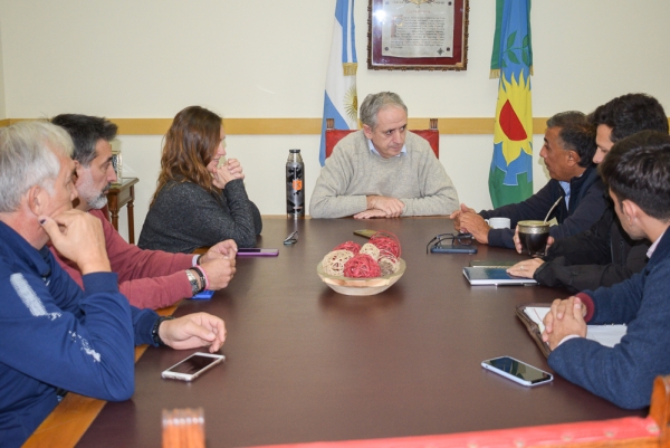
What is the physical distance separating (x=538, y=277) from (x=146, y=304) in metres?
1.05

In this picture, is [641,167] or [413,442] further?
[641,167]

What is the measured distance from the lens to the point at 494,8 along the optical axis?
4359mm

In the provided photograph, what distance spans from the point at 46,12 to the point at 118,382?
12.4 feet

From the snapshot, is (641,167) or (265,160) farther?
(265,160)

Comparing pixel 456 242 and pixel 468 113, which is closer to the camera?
pixel 456 242

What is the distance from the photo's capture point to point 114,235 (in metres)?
2.18

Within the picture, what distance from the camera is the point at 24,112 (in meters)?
4.36

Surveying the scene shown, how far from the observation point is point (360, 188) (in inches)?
134

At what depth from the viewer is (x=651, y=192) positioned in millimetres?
1393

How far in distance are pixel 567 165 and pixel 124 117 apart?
282 cm

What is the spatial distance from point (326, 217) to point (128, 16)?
2199mm

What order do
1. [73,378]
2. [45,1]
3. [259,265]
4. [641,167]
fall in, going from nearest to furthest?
[73,378]
[641,167]
[259,265]
[45,1]

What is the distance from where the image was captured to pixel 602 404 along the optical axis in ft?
3.82

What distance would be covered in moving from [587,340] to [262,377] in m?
0.63

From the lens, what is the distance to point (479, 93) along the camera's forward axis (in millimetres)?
4453

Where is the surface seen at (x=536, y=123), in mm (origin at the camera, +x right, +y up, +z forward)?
(1333, 664, 4480)

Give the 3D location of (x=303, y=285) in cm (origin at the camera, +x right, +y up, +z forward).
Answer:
(-9, -17, 190)

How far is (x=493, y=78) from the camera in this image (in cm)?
441

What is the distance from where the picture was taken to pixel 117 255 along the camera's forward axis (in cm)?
215

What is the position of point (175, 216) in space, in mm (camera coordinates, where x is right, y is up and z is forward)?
(-579, 28, 2465)

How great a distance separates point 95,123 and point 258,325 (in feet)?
3.01

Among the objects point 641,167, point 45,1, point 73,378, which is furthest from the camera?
point 45,1
